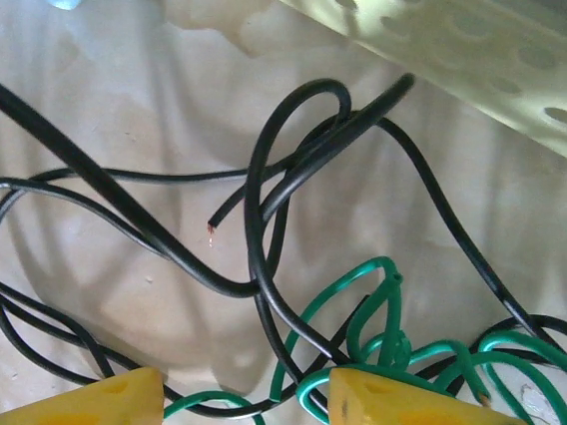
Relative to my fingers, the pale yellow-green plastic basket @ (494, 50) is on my right.
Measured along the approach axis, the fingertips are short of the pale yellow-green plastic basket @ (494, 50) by 0.02 m.
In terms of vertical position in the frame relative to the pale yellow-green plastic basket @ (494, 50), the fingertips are further down.
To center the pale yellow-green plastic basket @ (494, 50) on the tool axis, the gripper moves 0.05 m right and 0.07 m up.
